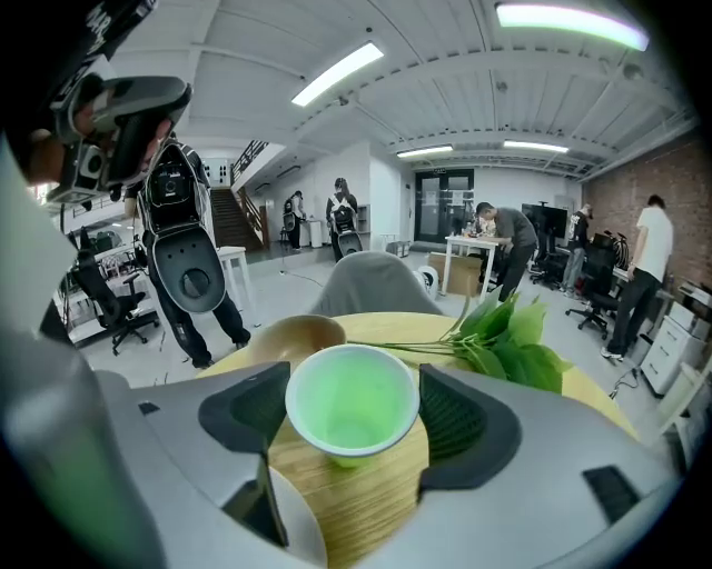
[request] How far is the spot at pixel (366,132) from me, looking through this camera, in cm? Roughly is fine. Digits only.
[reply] 286
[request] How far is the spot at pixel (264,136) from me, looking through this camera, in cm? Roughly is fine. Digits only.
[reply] 233
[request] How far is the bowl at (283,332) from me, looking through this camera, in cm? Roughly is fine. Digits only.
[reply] 23
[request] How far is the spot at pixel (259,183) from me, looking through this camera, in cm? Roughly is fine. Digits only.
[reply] 542
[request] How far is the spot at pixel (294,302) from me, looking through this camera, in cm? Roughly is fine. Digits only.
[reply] 200
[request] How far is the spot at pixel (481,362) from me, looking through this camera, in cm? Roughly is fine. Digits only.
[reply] 16
